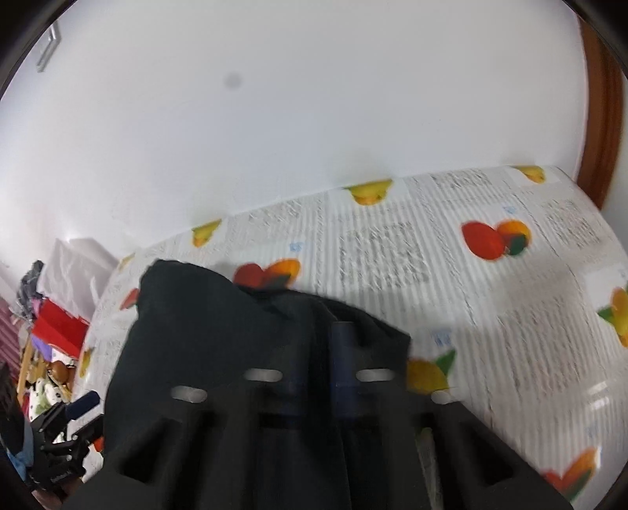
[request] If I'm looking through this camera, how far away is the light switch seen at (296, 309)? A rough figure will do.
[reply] light switch not visible
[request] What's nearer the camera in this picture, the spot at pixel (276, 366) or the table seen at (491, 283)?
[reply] the spot at pixel (276, 366)
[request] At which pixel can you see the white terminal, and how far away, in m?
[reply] not in this picture
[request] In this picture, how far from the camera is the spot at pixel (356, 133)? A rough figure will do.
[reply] 0.26 m
